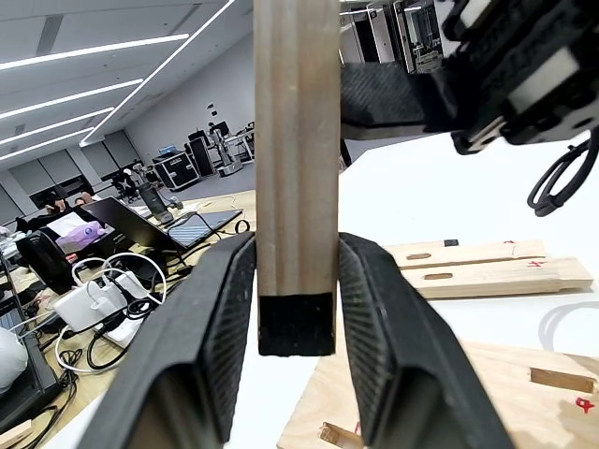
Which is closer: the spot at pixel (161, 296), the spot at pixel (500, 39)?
The spot at pixel (500, 39) is closest.
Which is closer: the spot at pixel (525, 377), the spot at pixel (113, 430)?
The spot at pixel (113, 430) is closest.
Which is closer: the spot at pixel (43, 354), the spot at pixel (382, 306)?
The spot at pixel (382, 306) is closest.
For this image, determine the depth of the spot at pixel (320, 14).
0.085 m or so.
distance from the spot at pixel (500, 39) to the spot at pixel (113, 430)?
Straight line: 0.175 m.
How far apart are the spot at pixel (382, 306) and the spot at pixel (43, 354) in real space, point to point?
~0.824 m
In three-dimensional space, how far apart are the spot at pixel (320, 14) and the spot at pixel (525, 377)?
Around 0.259 m, point to point.
